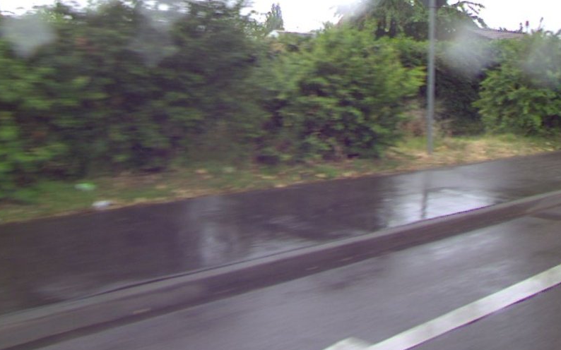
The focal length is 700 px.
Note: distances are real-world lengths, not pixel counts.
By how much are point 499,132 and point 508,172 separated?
4.81m

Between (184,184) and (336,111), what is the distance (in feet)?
9.57

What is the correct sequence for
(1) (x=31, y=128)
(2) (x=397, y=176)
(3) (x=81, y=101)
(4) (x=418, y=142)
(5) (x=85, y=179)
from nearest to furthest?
1. (1) (x=31, y=128)
2. (5) (x=85, y=179)
3. (3) (x=81, y=101)
4. (2) (x=397, y=176)
5. (4) (x=418, y=142)

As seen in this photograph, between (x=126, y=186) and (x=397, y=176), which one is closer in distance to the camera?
(x=126, y=186)

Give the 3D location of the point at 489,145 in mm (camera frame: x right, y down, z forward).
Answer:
(3920, -566, 13620)

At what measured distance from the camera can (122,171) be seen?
794 centimetres

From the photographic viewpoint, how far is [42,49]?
297 inches

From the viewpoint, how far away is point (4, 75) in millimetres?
6692

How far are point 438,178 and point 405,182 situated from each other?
0.58 meters

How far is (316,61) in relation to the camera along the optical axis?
397 inches

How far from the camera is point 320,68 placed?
10157 millimetres

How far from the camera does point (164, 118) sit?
831 centimetres

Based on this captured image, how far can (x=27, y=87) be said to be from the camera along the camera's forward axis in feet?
21.4

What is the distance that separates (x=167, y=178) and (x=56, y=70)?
69.4 inches

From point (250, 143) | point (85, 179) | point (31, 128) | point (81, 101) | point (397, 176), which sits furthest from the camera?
point (397, 176)

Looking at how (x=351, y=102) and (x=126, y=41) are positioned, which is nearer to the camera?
(x=126, y=41)

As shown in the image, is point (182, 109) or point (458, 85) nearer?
point (182, 109)

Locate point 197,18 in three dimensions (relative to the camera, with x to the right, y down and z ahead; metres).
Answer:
(-1.04, -1.89, 8.63)

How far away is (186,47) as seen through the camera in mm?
8405

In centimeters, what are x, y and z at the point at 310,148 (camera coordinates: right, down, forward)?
(40, -36, 979)

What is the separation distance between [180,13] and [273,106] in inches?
87.8

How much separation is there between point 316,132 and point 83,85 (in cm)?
408

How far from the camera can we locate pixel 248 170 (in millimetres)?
8883
